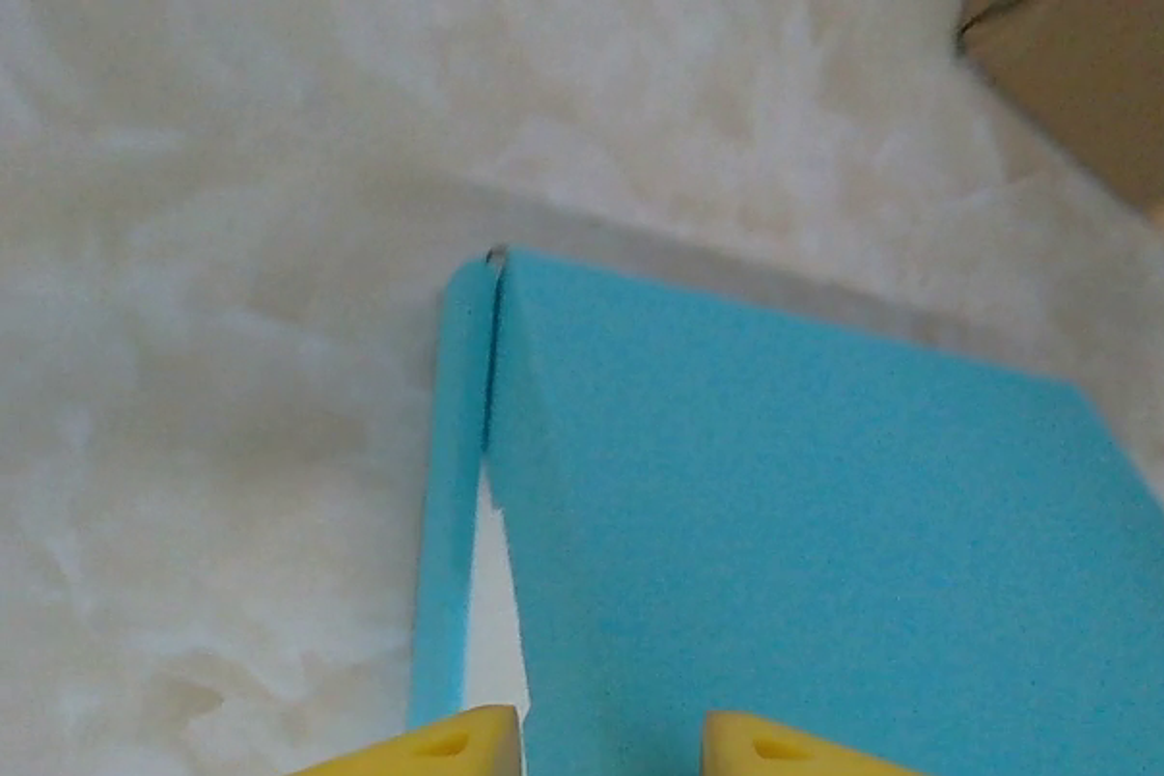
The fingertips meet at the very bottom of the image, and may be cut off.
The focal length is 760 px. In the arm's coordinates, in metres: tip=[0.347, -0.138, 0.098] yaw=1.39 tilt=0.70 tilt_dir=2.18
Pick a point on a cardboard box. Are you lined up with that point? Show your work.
Cardboard box: pixel (1126, 82)
Spot straight below the gripper: (571, 724)
Gap right in the image ≈ 0.223 m
Gap up in the image ≈ 0.167 m
Image right, in the arm's axes = (cos(yaw), sin(yaw)) = (cos(1.39), sin(1.39)) = (0.180, 0.984)
Image up, in the arm's axes = (-sin(yaw), cos(yaw)) = (-0.984, 0.180)
Move = gap right * image right + gap up * image up = 0.223 * (0.180, 0.984) + 0.167 * (-0.984, 0.180) = (-0.124, 0.249) m
Goal = tip + move = (0.347, -0.138) + (-0.124, 0.249) = (0.223, 0.111) m
Length of the move = sqrt((-0.124)^2 + 0.249^2) = 0.278 m
Lined up (within 0.02 m)? 0.278 >= 0.02, so no
